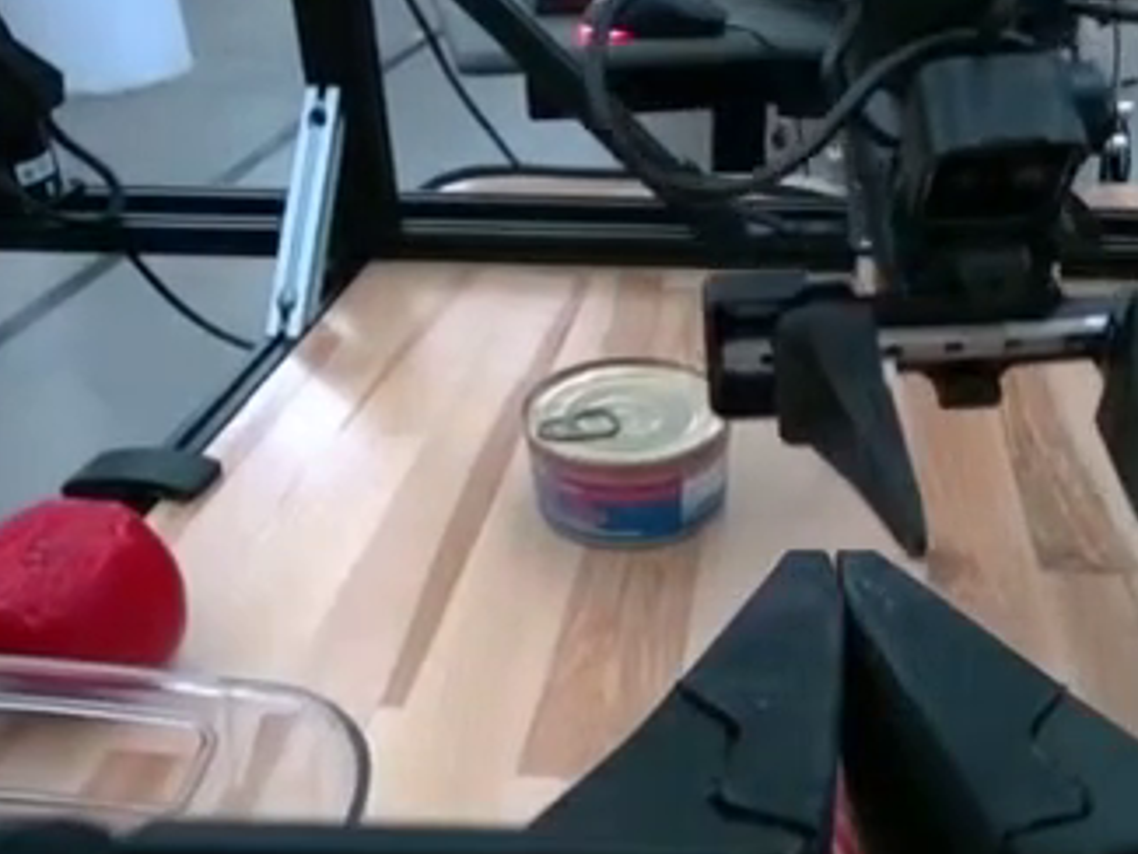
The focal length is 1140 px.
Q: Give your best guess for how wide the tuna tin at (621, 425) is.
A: The real-world width of the tuna tin at (621, 425) is close to 7.5 centimeters.
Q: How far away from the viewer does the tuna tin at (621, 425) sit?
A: The tuna tin at (621, 425) lies at roughly 45.6 centimeters from the camera.
